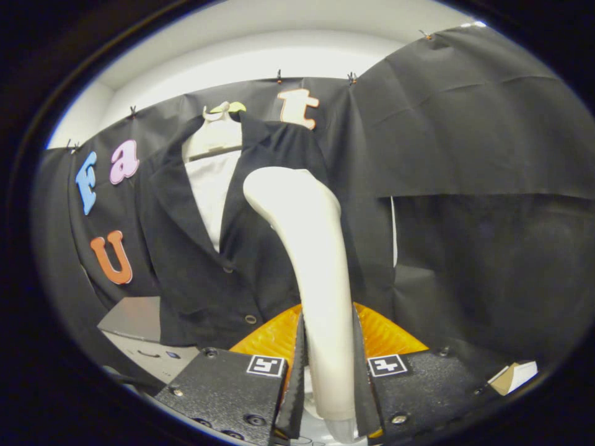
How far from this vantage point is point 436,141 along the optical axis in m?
0.439

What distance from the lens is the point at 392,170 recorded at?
2.270ft

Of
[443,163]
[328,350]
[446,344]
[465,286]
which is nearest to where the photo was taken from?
[328,350]

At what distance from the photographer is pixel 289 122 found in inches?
15.16

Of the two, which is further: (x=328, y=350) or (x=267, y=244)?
(x=267, y=244)

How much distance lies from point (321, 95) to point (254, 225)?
0.924m

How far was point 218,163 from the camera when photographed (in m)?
0.330

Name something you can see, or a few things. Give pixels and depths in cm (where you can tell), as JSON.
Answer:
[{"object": "white garment steamer", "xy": [310, 248]}, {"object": "pale hanger", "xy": [217, 133]}, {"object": "black buttoned jacket", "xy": [208, 248], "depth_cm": 29.7}, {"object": "grey box", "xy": [134, 319]}, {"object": "white shirt", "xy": [211, 192], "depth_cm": 32.9}]

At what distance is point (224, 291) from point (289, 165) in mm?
284

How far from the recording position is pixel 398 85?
0.495 metres

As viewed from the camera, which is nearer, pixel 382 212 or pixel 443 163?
pixel 443 163

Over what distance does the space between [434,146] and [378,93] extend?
1.382 feet

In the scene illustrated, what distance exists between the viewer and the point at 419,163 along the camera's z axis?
54.2 cm

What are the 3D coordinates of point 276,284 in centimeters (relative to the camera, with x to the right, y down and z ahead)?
(-4.0, 12.5, 34.2)

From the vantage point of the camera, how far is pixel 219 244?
320 millimetres

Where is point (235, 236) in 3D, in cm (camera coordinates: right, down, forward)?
(-10.5, 2.6, 32.8)

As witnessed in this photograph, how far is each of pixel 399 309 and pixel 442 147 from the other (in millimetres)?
882

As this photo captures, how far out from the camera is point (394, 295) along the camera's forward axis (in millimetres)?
856
